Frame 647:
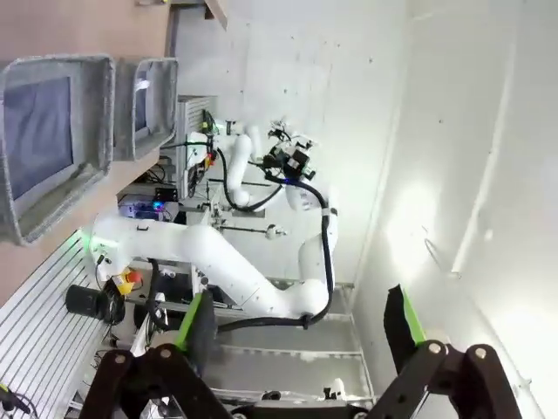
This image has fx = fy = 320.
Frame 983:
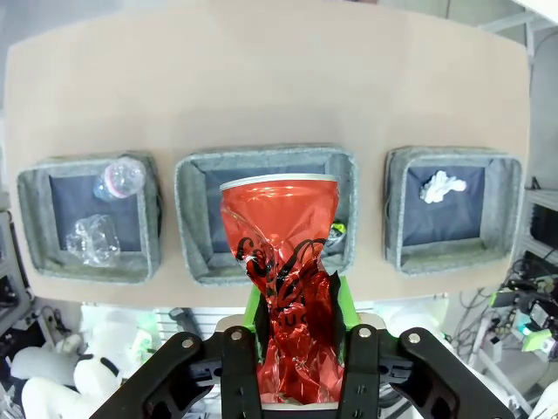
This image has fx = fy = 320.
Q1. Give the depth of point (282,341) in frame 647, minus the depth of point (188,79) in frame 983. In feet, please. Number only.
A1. 10.3

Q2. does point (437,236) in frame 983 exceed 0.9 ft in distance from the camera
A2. yes

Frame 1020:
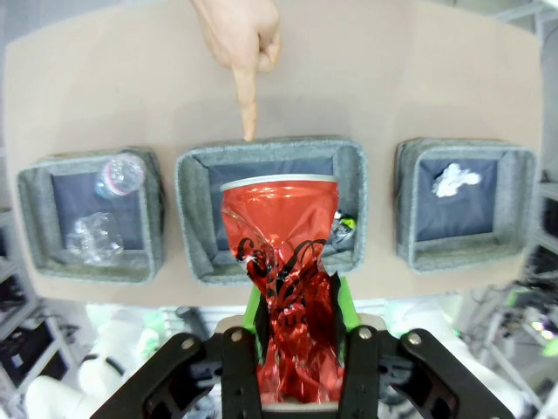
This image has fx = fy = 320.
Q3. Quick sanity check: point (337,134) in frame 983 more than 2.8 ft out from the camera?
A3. no

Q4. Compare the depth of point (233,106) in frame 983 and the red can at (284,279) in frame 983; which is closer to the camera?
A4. red can at (284,279) in frame 983

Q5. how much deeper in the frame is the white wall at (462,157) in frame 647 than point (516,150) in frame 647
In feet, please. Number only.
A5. 2.0

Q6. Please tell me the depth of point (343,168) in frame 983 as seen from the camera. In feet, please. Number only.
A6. 1.7

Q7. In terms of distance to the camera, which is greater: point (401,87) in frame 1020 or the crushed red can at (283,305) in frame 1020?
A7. point (401,87) in frame 1020

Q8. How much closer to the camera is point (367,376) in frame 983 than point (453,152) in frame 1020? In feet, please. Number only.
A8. 1.4

